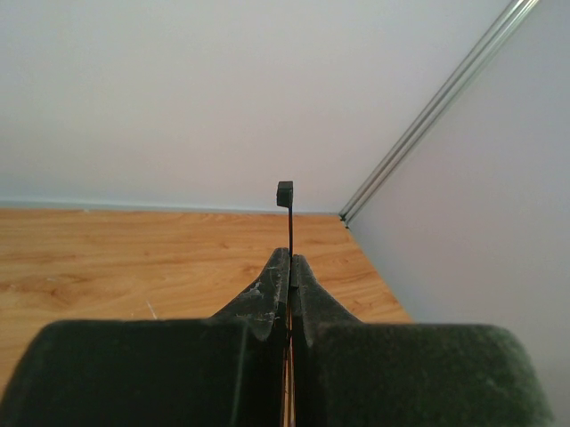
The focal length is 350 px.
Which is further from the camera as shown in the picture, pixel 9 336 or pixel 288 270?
pixel 9 336

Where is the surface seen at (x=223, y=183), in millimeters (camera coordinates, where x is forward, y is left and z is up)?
(704, 134, 67)

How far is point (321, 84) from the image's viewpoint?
63.6cm

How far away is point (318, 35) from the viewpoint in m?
0.556

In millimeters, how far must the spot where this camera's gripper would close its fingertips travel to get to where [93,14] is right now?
422

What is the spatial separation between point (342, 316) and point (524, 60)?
85.6 cm

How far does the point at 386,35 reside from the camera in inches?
24.46

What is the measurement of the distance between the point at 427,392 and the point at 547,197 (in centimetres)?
80.9

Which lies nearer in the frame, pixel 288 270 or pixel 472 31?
pixel 288 270

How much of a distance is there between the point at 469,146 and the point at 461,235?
203mm

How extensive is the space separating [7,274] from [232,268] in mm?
325

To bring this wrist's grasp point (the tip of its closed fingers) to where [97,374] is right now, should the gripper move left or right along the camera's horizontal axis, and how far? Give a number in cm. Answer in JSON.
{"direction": "left", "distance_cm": 1.6}

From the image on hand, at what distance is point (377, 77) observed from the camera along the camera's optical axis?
2.259 feet

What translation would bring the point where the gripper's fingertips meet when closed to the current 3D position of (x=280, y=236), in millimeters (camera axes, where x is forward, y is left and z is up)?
(631, 21, -25)

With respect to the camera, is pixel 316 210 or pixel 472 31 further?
pixel 316 210

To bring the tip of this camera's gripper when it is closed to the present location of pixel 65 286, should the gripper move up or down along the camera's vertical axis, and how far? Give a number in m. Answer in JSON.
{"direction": "down", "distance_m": 0.074}

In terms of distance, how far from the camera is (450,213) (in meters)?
0.812

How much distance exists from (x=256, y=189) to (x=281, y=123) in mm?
168

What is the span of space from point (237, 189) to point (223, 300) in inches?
9.93

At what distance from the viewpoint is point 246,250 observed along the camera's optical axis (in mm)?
689

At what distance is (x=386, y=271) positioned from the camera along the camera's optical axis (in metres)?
0.931

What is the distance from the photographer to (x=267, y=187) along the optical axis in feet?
2.550

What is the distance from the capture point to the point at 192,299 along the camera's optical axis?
54.8 cm

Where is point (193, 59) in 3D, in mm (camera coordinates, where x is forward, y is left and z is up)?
(491, 138, 224)

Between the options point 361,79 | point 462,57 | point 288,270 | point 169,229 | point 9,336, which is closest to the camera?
point 288,270

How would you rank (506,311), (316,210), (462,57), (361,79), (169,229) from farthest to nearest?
(316,210)
(462,57)
(506,311)
(361,79)
(169,229)

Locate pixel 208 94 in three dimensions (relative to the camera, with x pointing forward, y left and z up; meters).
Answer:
(0.543, 0.128, 0.191)
